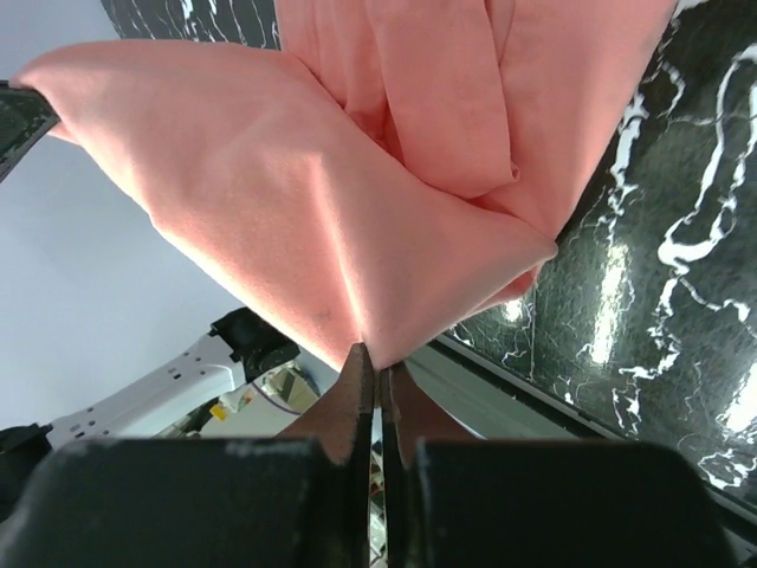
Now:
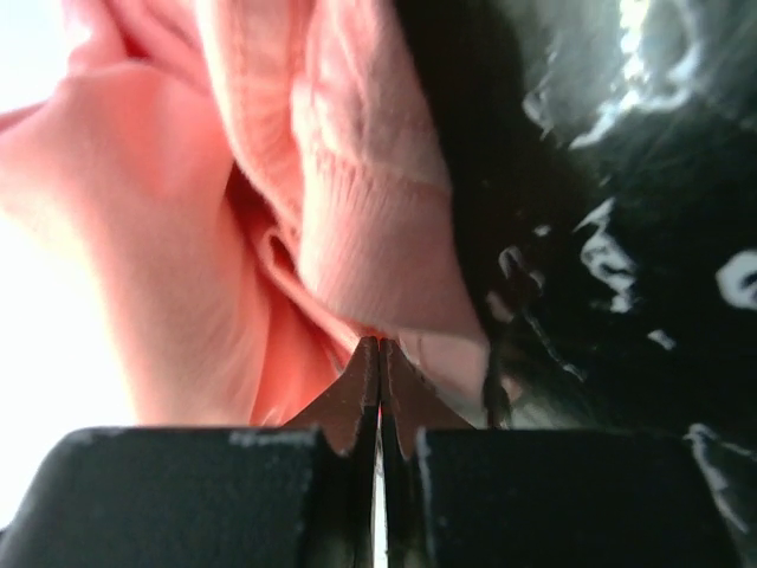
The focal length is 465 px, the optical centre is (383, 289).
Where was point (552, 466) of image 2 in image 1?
on the gripper
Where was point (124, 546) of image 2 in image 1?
on the gripper
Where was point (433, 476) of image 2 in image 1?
on the gripper
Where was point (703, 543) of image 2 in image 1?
on the gripper
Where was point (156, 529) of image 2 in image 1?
on the gripper
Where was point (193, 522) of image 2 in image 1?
on the gripper
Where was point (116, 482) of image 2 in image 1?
on the gripper
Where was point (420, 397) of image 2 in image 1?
on the gripper
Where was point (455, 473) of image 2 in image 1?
on the gripper
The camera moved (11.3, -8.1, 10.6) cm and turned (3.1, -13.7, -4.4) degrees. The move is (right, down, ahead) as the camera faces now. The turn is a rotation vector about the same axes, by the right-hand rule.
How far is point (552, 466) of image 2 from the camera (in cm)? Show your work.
Match in image 1: it moves with the camera, so can't triangulate
Estimated depth ≈ 3.2 cm
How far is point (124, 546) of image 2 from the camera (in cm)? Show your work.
Match in image 1: it moves with the camera, so can't triangulate
Estimated depth ≈ 2.9 cm
